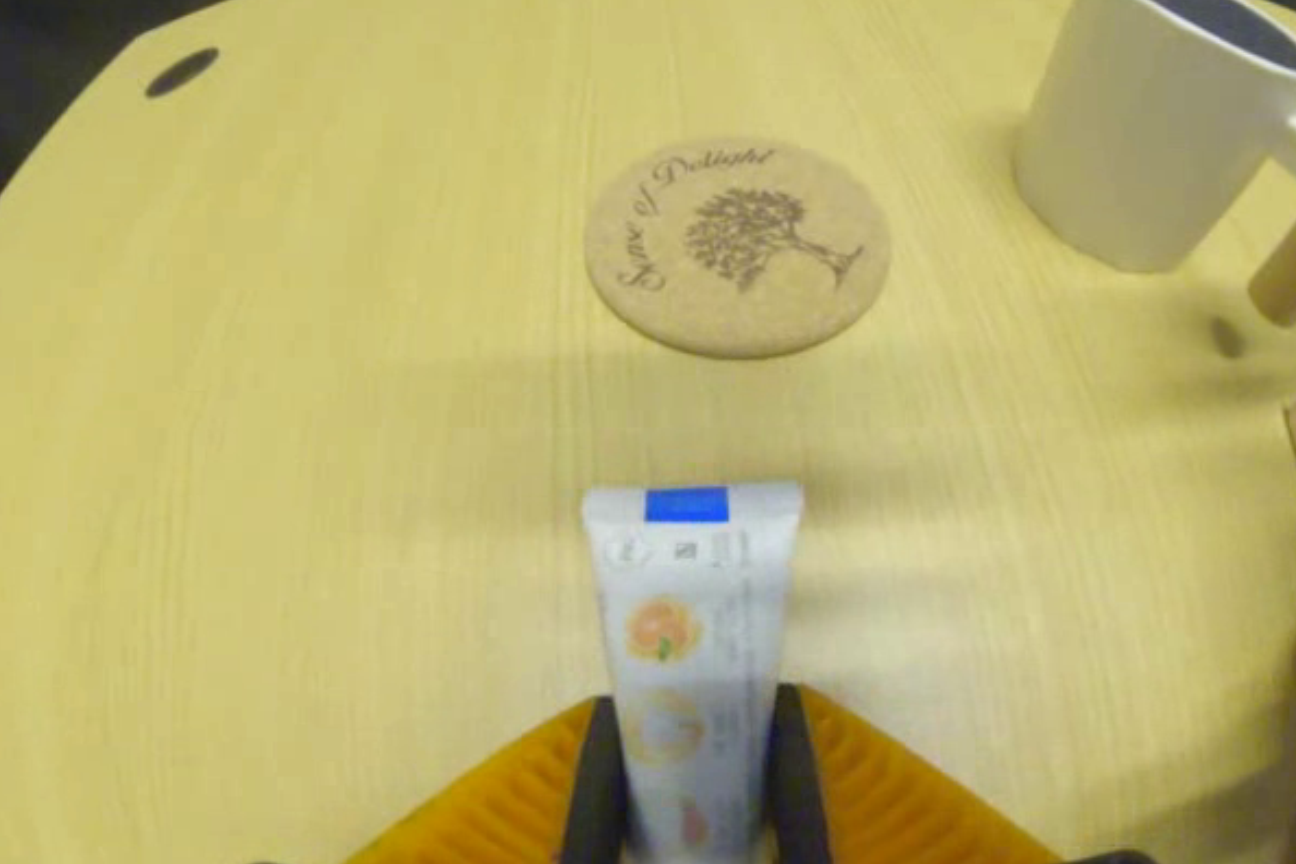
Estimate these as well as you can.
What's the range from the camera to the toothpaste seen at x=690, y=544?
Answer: ~10.7 centimeters
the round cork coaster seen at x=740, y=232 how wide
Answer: ~10.0 centimeters
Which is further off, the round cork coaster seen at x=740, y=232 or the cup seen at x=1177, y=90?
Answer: the round cork coaster
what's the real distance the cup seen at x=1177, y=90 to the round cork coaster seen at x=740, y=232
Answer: ~15.1 centimeters
